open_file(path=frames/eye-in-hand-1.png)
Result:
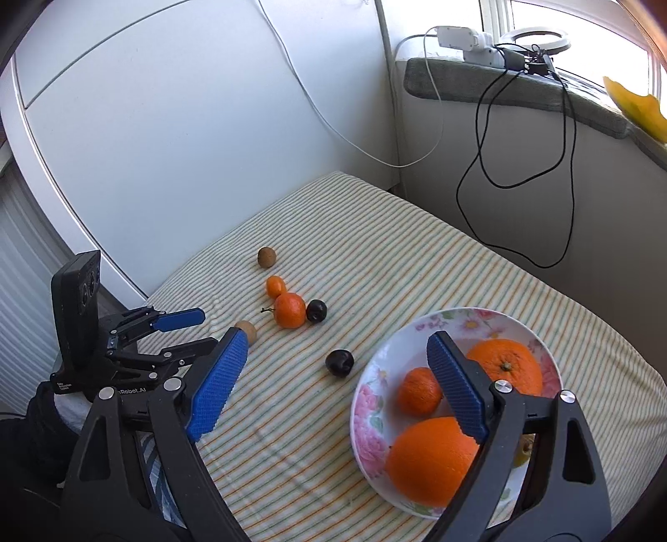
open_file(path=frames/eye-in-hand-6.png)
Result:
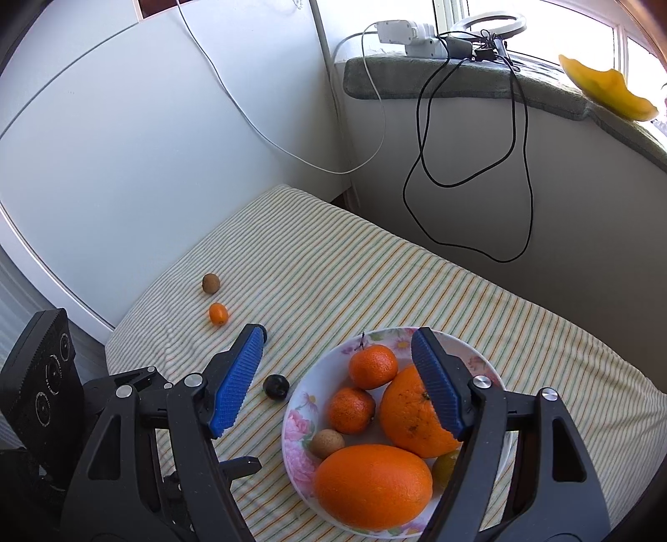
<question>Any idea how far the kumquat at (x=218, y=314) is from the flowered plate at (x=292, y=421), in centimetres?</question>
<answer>15.9 cm</answer>
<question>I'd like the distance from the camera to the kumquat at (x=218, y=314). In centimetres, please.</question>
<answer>27.4 cm</answer>
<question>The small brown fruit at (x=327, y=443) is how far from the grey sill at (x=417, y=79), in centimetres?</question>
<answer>46.4 cm</answer>
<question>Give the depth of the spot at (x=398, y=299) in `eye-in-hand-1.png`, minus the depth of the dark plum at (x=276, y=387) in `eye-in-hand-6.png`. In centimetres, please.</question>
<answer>5.3 cm</answer>
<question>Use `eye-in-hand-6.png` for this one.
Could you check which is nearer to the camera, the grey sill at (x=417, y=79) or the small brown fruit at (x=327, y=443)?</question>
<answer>The small brown fruit</answer>
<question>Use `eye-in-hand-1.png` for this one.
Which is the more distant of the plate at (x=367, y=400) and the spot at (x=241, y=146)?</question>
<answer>The spot at (x=241, y=146)</answer>
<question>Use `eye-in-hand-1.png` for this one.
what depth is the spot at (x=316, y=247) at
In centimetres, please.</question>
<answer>34.0 cm</answer>
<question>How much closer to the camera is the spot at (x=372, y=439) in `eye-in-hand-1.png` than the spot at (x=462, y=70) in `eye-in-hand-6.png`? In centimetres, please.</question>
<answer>9.8 cm</answer>
